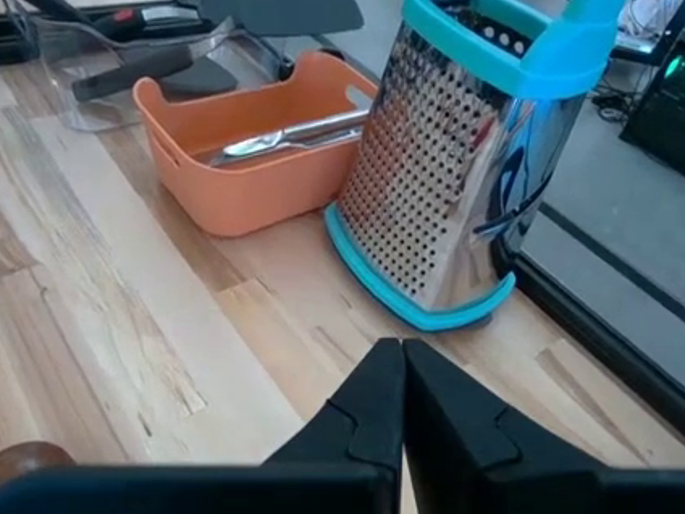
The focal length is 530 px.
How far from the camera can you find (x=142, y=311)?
1.219 ft

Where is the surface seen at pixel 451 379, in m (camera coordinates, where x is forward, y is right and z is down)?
(0.082, 0.017, 0.019)

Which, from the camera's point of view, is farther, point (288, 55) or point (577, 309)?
point (288, 55)

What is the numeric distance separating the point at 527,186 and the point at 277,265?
199 mm

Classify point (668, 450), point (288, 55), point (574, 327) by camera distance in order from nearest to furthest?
point (668, 450)
point (574, 327)
point (288, 55)

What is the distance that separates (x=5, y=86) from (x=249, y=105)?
24.8 cm

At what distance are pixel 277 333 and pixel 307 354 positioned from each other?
2.7 cm

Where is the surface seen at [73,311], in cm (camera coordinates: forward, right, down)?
(36.2, -18.4, 3.7)

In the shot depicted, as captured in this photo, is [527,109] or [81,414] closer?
[527,109]

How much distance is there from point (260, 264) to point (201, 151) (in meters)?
0.14

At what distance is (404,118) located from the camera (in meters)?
0.34

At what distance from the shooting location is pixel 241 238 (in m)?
0.44

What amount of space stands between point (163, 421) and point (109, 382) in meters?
0.04

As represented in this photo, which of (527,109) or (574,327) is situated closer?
(527,109)

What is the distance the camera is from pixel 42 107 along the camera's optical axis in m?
0.52

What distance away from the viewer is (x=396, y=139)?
354 millimetres

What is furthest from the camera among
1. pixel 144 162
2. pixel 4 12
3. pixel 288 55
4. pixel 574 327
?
pixel 4 12

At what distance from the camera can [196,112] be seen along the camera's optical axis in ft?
1.56

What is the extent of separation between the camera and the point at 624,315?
1.72 metres

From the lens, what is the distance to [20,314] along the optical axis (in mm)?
353

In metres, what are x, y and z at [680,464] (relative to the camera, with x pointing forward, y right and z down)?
(0.357, 0.237, 0.145)

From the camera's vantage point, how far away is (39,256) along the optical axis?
0.39 metres

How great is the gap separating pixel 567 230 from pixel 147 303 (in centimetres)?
192.3
